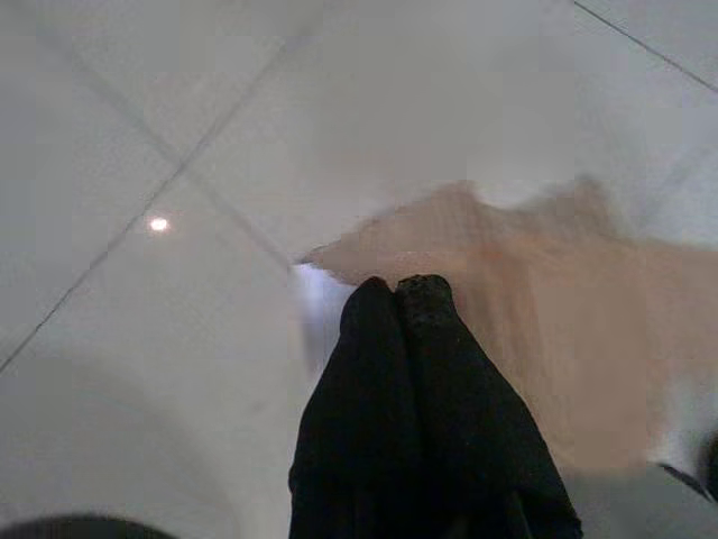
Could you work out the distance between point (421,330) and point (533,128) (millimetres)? About 584 millimetres, straight-line.
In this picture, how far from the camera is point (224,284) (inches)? Maybe 25.6 inches.
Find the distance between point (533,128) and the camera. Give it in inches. That's 23.1 inches.
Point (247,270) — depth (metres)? Roughly 0.646 metres.
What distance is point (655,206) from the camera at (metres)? Close to 0.539 metres.
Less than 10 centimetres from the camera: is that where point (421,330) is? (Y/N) Y
